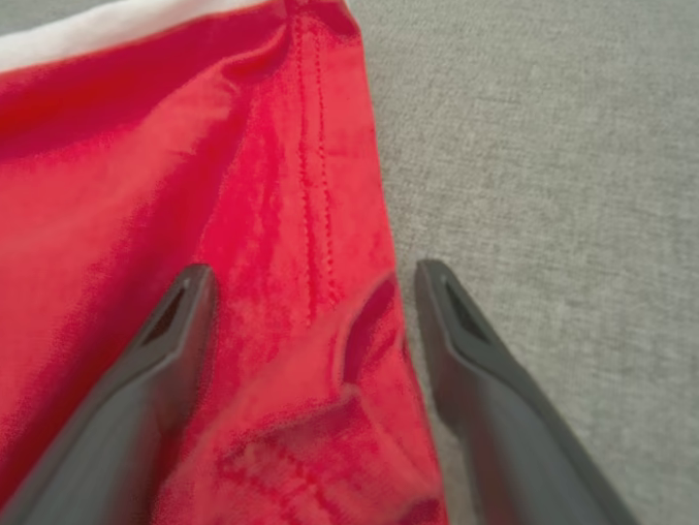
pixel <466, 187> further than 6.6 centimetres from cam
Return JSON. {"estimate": true}
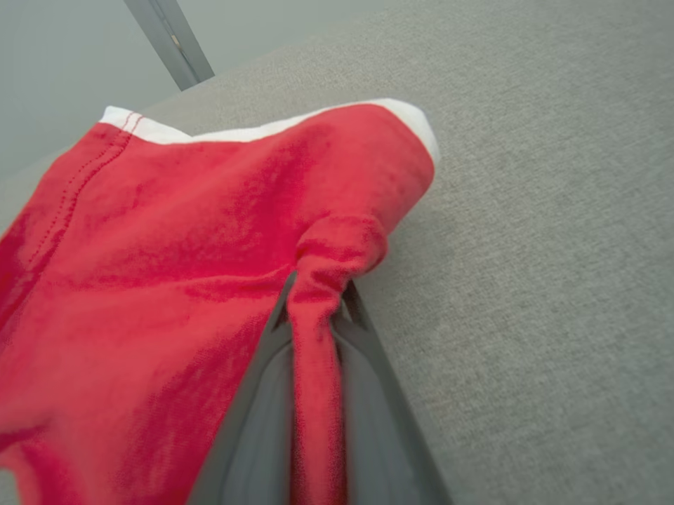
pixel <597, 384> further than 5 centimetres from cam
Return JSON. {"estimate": true}
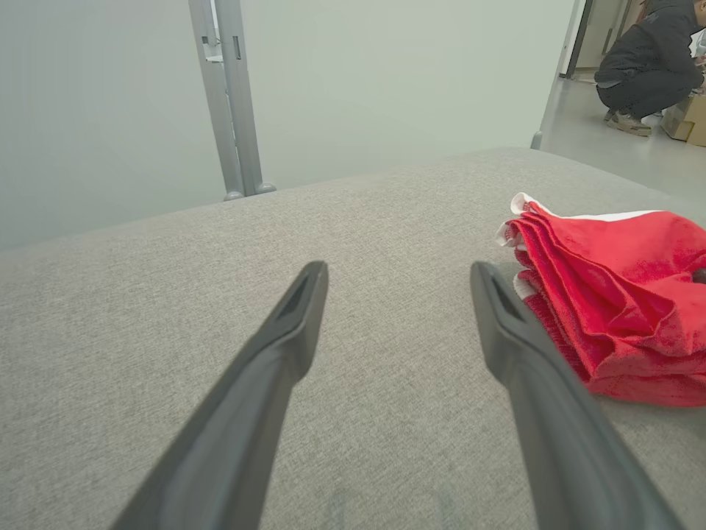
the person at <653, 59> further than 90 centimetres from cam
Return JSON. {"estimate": true}
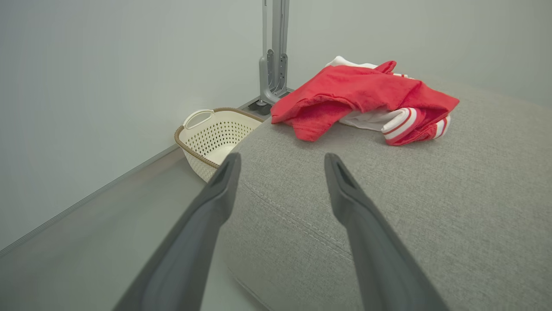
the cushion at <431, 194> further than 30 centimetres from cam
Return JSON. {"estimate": false}
